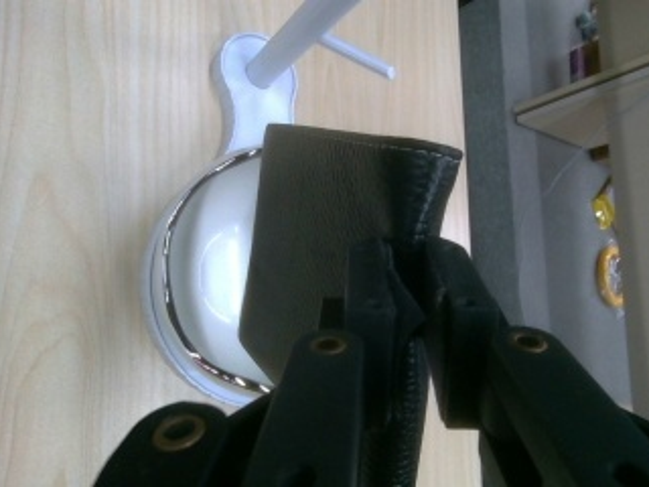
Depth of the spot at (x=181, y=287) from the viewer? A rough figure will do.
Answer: 26 centimeters
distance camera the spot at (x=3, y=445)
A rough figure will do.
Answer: 23 centimeters
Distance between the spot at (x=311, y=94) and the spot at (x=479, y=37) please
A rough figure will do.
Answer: 146 centimeters
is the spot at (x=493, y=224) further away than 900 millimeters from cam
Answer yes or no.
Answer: Yes
